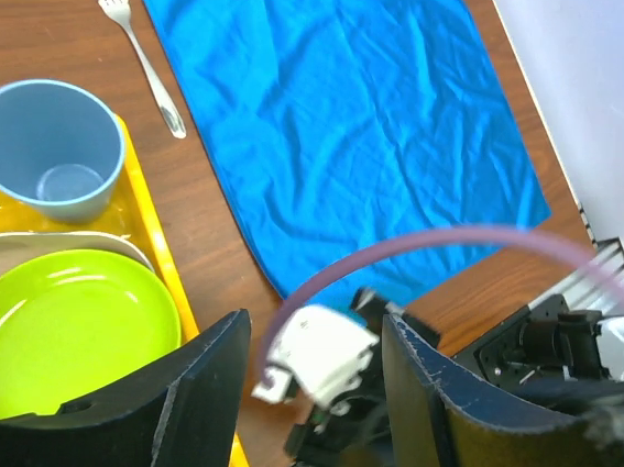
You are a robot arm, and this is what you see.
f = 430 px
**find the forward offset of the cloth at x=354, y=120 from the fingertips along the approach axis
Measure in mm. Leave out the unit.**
413

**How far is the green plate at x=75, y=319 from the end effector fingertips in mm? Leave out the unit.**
268

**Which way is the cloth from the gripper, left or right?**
right

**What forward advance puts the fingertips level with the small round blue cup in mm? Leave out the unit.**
218

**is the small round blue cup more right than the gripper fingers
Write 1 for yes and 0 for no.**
0

